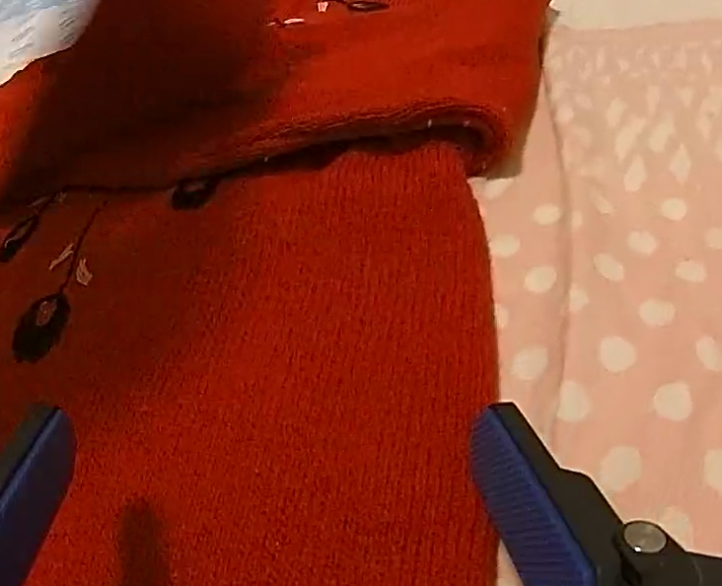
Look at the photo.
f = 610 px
> I want to know how far the spot at pixel <167, 569> is from the camera.
about 11.6 cm
> What's the depth to the spot at pixel <148, 393>?
about 15.1 cm
> the spot at pixel <3, 557> or the spot at pixel <424, 511> nearer to camera
the spot at pixel <3, 557>
> What distance is there between the spot at pixel <268, 83> and the spot at pixel <322, 234>?
about 10.5 cm
